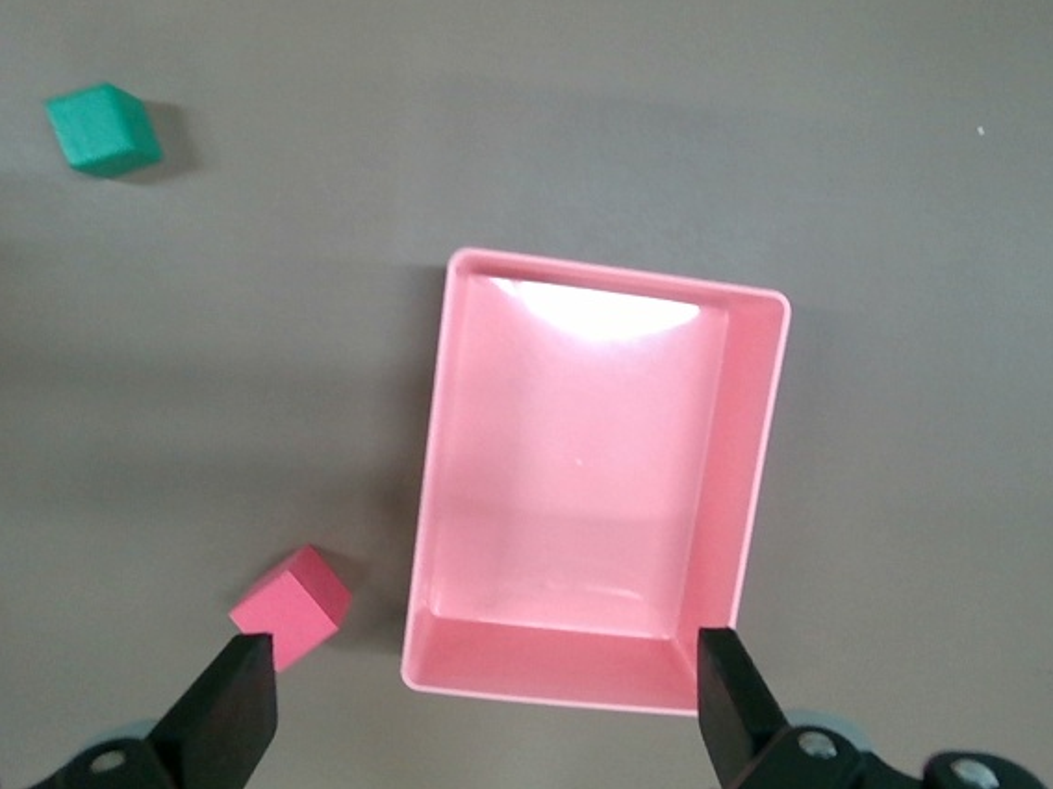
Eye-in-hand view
I'm about to grab the green cube at (104, 128). How wide is it, in centimeters? Just the number.
=> 6.4
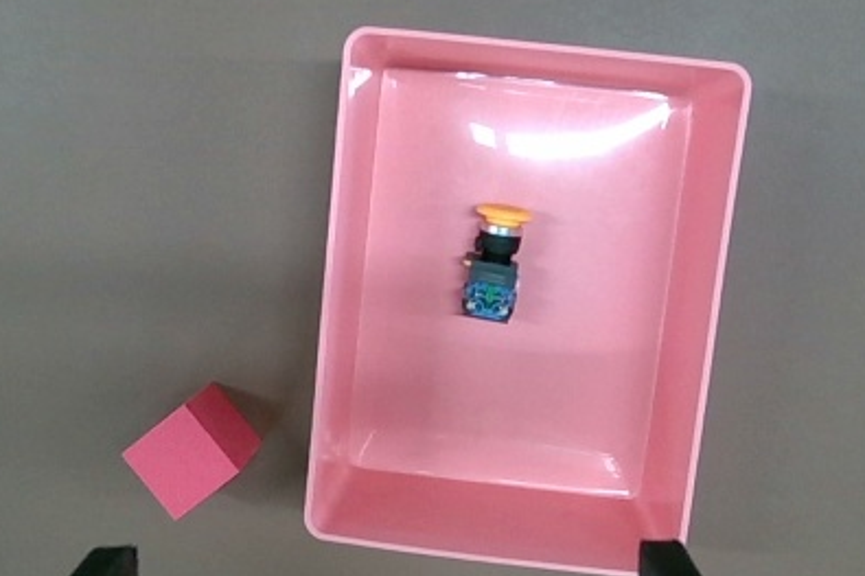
I'm about to grab the pink-red cube. How wide is it, in centimeters? Just the number.
=> 7.9
